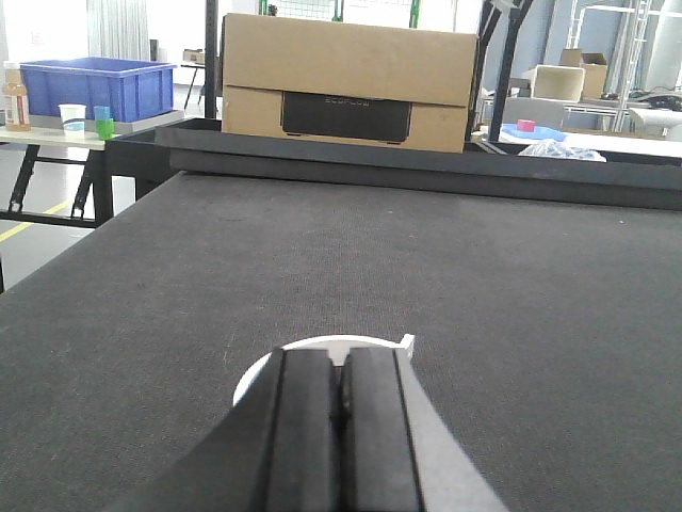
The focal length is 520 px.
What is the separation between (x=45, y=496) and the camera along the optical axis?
27.6 cm

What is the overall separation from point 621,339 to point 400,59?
62.5 cm

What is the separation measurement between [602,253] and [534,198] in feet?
0.90

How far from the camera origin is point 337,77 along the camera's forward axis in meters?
0.95

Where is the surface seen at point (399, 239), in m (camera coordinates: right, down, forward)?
(0.096, 0.008, 0.710)

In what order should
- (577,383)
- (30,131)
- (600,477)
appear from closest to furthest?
1. (600,477)
2. (577,383)
3. (30,131)

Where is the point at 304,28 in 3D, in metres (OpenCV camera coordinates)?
(-0.042, -0.363, 0.936)

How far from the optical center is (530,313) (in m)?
0.53

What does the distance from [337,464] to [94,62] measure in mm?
1915

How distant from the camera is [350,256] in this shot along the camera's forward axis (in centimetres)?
63.5

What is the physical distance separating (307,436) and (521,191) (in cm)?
97.1

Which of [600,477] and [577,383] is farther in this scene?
[577,383]

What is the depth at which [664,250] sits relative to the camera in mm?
750

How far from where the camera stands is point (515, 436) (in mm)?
347

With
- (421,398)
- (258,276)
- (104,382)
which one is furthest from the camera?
(258,276)

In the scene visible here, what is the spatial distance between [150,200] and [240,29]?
354 millimetres

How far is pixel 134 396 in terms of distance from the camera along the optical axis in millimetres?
360

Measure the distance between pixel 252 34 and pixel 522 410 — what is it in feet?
2.57

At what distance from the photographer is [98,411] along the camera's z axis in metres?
0.34

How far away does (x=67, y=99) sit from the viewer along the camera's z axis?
1466mm

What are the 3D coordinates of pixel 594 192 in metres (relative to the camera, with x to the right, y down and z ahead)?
(0.489, -0.076, 0.976)

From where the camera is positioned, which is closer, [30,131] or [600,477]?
[600,477]

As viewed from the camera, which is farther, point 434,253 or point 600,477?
point 434,253
